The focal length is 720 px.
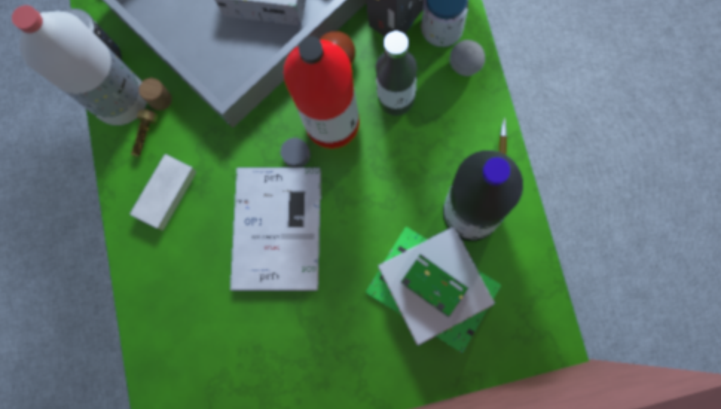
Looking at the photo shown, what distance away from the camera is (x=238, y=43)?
1201 mm

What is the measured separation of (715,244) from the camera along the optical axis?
1.915 m

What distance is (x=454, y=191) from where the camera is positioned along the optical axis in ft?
3.011

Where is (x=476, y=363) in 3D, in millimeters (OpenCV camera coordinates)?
(174, 238, 1095)

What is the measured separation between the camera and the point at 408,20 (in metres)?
1.153

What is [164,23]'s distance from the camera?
121.3 cm

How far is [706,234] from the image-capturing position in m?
1.921

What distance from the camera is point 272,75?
3.737ft

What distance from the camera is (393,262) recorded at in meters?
1.052

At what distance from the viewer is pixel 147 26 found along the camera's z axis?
3.982ft

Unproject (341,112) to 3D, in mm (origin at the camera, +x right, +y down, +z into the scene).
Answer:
(-27, -128, 1004)

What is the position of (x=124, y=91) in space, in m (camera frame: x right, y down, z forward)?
(-0.353, -0.170, 1.105)
